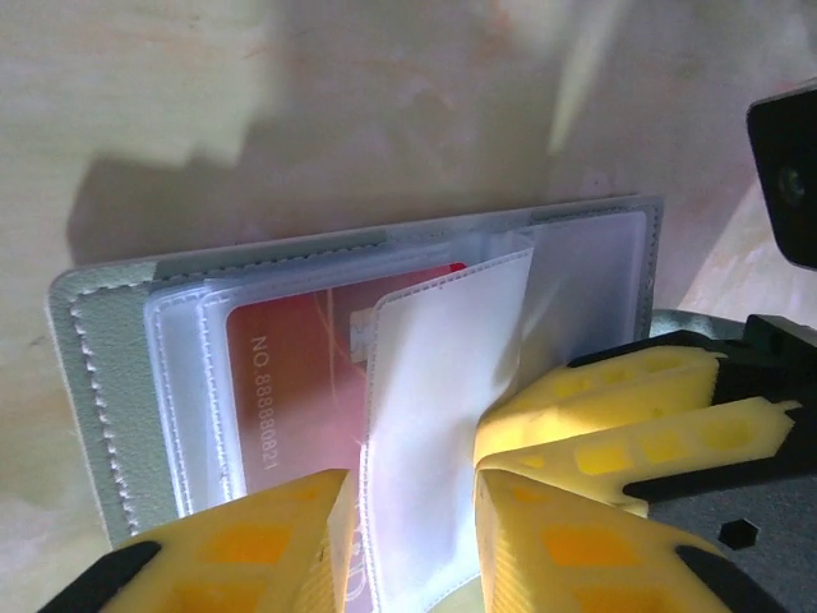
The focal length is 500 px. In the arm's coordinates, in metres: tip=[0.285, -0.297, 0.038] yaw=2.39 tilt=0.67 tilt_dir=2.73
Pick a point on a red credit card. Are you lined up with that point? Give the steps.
Red credit card: at (287, 383)
Where the gripper would land if it went straight down: (372, 428)
Error right in the picture ≈ -0.018 m
Error up in the picture ≈ 0.016 m
Picture right, in the arm's axes = (cos(yaw), sin(yaw)) = (cos(2.39), sin(2.39)) = (-0.731, 0.683)
Picture up, in the arm's axes = (-sin(yaw), cos(yaw)) = (-0.683, -0.731)
Move = error right · picture right + error up · picture up = -0.018 · (-0.731, 0.683) + 0.016 · (-0.683, -0.731) = (0.002, -0.024) m
Goal = tip + move = (0.285, -0.297) + (0.002, -0.024) = (0.287, -0.321) m
Length of the move = √(0.002² + (-0.024)²) = 0.024 m
Lined up (within 0.02 m)? 0.024 ≥ 0.02, so no
